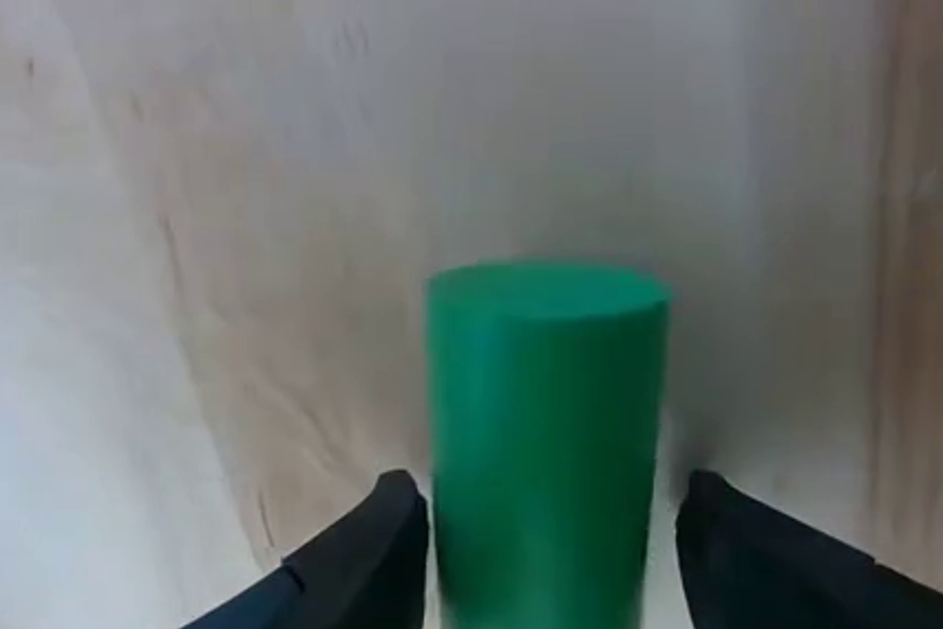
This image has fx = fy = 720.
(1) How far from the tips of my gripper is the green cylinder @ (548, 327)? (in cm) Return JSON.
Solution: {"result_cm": 4.1}
